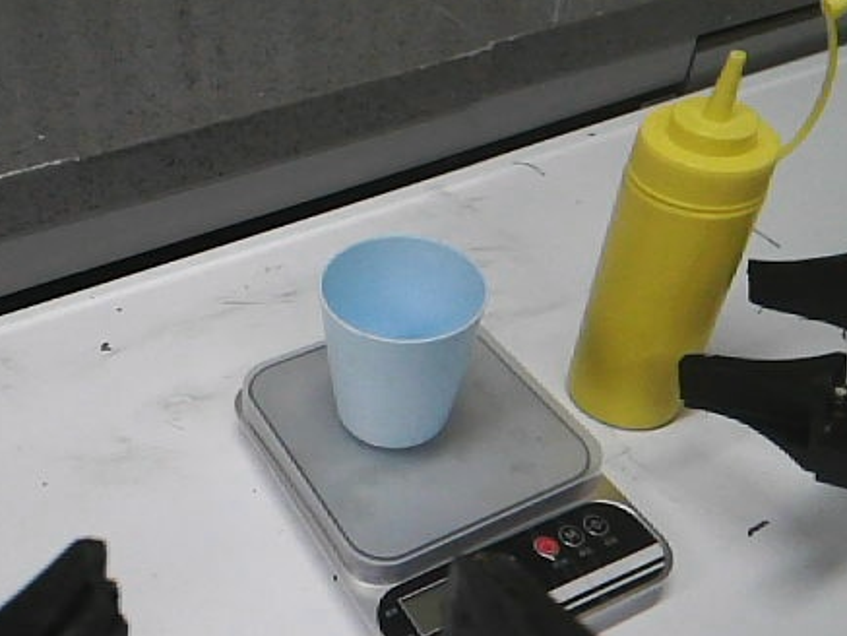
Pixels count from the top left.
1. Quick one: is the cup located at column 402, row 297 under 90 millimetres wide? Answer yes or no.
yes
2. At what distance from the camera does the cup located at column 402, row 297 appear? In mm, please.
The cup located at column 402, row 297 sits about 461 millimetres away.
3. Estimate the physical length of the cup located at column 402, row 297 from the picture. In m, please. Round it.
Somewhere around 0.10 metres.
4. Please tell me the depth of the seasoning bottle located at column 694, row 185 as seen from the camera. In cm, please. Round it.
That's 41 centimetres.
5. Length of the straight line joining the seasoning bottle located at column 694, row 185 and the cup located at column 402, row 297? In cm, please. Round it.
That's roughly 14 centimetres.
